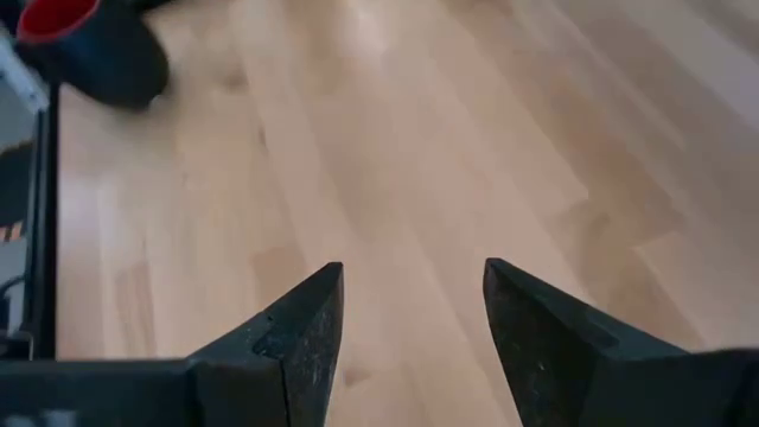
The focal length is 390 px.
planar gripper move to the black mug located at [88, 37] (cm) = left by 28, up by 8
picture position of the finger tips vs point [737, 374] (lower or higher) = higher
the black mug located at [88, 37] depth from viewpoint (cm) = 35
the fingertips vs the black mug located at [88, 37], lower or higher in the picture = lower
